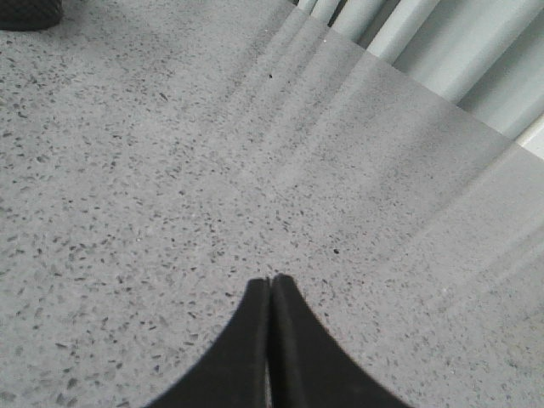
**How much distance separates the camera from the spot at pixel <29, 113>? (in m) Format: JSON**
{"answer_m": 0.176}

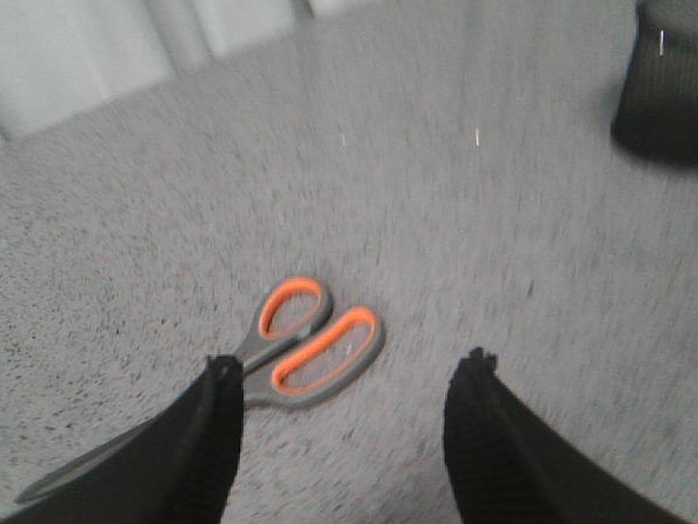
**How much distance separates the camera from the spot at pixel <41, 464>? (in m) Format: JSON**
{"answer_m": 0.299}

